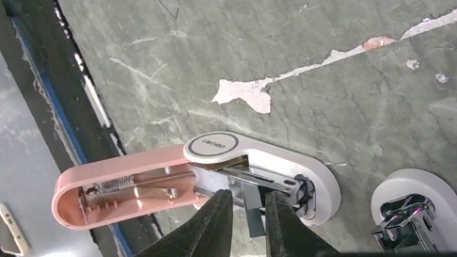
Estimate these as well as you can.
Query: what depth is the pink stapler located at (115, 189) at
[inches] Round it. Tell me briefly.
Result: Roughly 7 in from the viewpoint.
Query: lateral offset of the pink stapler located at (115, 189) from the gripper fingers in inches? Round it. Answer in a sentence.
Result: I'd say 2 in left.
